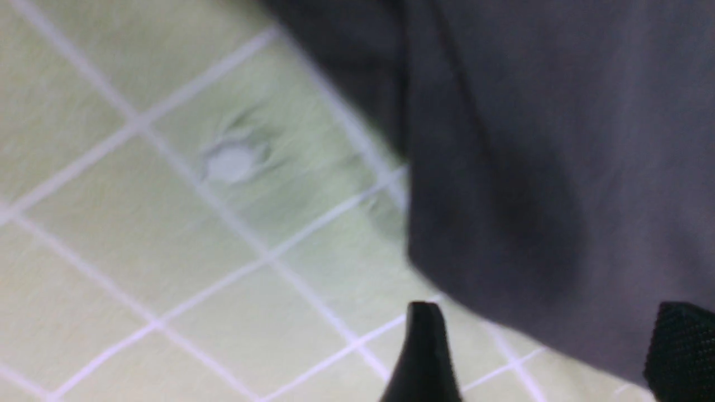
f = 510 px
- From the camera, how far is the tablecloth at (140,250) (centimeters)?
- 13.3 centimeters.
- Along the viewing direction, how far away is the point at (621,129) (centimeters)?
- 14.4 centimeters.
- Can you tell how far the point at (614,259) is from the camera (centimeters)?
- 16.9 centimeters.
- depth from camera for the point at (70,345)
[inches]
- 5.7 inches.
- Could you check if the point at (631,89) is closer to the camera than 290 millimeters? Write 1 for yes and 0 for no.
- 1
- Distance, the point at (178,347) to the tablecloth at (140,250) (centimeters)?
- 3.6 centimeters.
